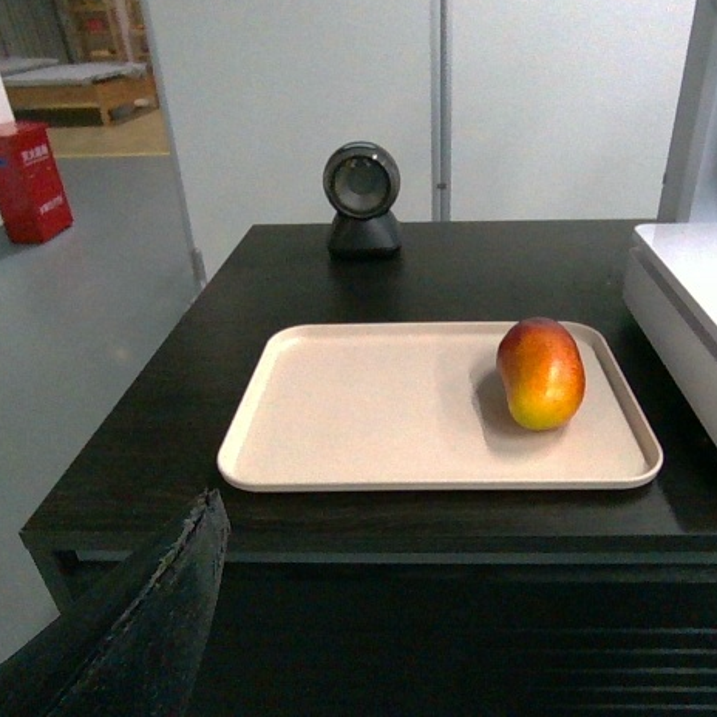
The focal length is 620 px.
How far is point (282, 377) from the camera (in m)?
0.533
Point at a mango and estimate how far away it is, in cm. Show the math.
Location: (540, 373)
Opposite edges: (502, 385), (582, 363)
Span in the image = sqrt((582 - 502)^2 + (385 - 363)^2) = 83 px
Physical span ≈ 6.0 cm
Distance = focal length * physical span / span in the image = 620 * 6.0 / 83 = 44.8 cm
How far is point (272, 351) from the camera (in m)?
0.557
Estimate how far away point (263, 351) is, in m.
0.579
